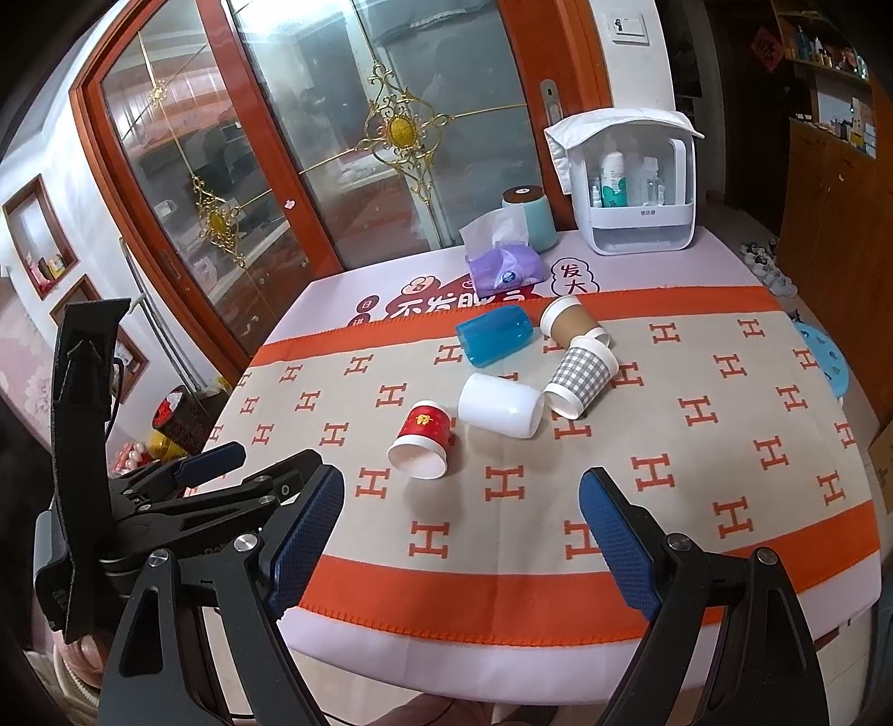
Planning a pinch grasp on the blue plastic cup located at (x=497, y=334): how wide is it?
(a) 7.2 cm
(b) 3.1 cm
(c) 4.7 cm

a

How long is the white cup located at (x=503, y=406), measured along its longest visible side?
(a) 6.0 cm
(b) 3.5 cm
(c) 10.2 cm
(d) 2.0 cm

c

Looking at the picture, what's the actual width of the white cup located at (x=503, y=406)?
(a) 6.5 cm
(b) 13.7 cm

a

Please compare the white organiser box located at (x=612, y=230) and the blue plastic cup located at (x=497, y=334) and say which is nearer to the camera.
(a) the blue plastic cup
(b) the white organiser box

a

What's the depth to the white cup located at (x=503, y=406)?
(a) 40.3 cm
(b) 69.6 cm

a

